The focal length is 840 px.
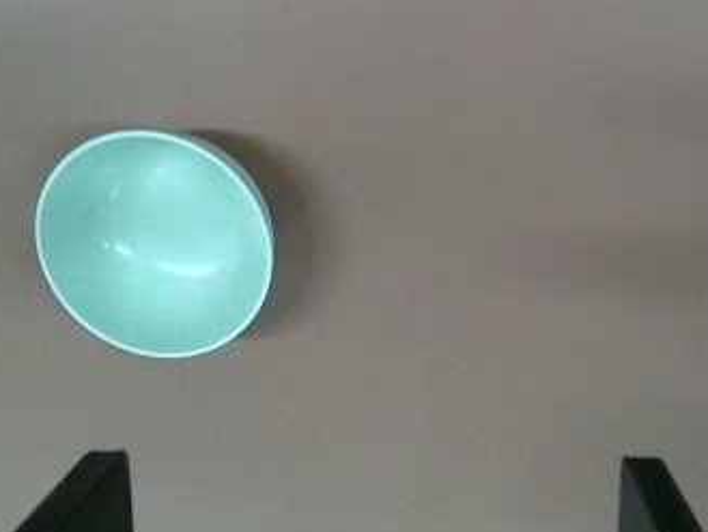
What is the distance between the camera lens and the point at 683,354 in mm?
503

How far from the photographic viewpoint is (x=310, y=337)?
1.786 ft

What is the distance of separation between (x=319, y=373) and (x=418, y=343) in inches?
2.72

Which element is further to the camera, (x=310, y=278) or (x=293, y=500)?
(x=293, y=500)

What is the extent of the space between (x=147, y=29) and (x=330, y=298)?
7.66 inches

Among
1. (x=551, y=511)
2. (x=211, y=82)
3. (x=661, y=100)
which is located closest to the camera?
(x=661, y=100)

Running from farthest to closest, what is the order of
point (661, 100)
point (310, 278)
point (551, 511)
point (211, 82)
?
point (551, 511) > point (310, 278) > point (211, 82) > point (661, 100)

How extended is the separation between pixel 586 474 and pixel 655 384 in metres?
0.079

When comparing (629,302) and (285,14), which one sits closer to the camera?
(285,14)

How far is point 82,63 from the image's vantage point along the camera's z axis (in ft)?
1.633

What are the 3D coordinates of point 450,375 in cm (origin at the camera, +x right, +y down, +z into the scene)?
(6.3, 6.9, 53.7)

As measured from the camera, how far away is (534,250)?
493 mm

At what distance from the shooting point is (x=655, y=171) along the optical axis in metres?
0.461

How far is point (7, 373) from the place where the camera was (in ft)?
1.954

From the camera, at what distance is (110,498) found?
5.98 inches

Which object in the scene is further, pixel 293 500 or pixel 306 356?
pixel 293 500

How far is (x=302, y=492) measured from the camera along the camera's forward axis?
0.592 meters

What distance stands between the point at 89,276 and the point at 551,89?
291 mm

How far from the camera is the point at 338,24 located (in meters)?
0.461

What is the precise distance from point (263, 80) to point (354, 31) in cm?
6.1

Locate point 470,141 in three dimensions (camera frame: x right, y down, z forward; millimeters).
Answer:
(67, -72, 474)

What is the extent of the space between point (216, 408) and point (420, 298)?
16.2 cm

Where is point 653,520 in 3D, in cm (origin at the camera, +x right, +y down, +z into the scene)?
(4.5, 3.8, 12.5)
